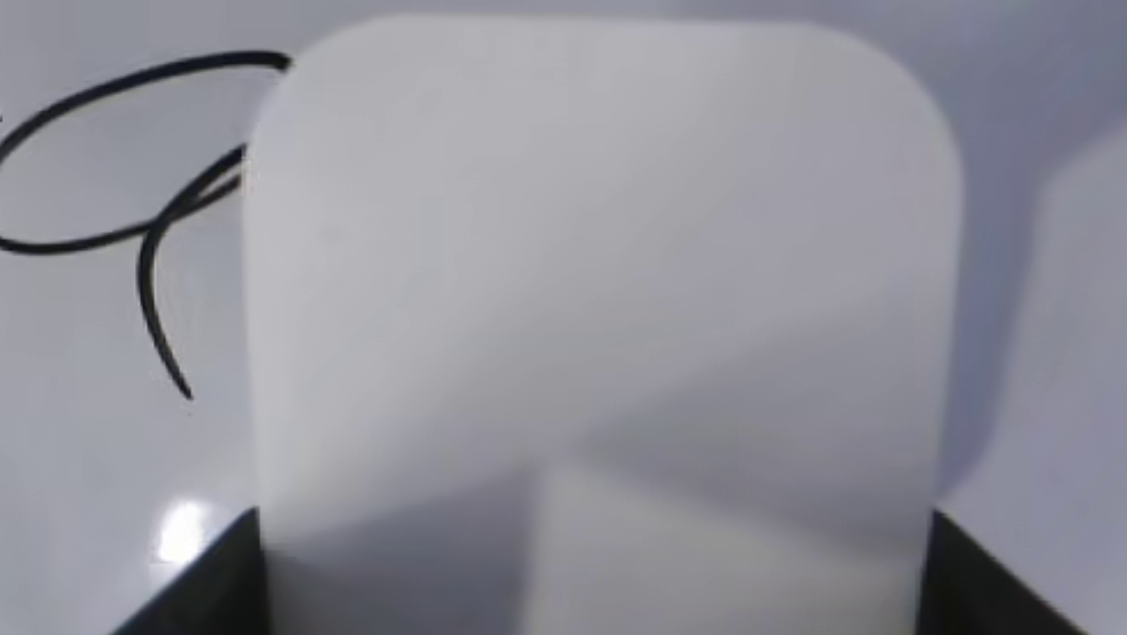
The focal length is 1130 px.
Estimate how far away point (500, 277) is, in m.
0.096
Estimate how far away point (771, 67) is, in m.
0.091
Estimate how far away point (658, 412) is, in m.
0.098
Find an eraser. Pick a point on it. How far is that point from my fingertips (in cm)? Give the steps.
Where the fingertips would meet: pixel (585, 574), depth ≈ 12.1 cm
Eraser: pixel (592, 380), depth ≈ 9.7 cm
Ahead = object depth - fingertip depth = 9.7 - 12.1 = -2.4 cm
Right of the fingertips ≈ 0.1 cm
Down from the fingertips ≈ -2.2 cm
Total distance = sqrt(ahead^2 + right^2 + down^2) = sqrt((-2.4)^2 + 0.1^2 + (-2.2)^2) = 3.3 cm
